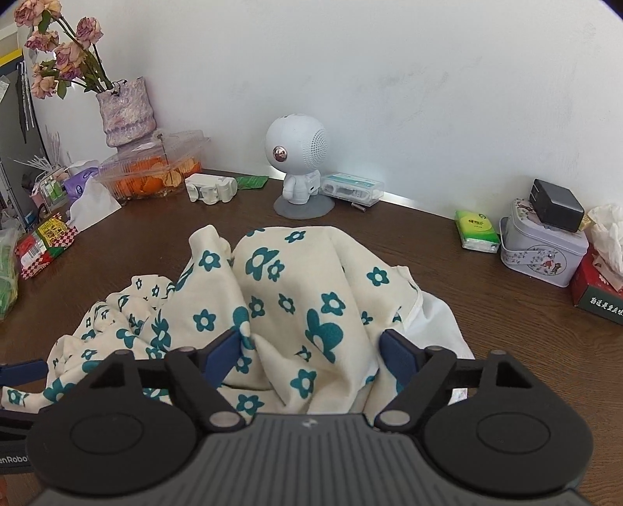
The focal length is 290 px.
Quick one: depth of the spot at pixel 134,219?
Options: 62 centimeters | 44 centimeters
44 centimeters
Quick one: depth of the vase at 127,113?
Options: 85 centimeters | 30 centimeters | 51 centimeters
51 centimeters
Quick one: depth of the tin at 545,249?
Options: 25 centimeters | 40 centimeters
25 centimeters
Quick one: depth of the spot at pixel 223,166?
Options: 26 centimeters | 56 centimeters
56 centimeters
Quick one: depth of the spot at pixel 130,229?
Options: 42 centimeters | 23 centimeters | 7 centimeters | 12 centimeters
42 centimeters
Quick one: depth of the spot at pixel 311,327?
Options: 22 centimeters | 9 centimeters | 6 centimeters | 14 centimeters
14 centimeters
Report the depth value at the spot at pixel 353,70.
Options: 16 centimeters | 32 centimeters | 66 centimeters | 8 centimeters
32 centimeters
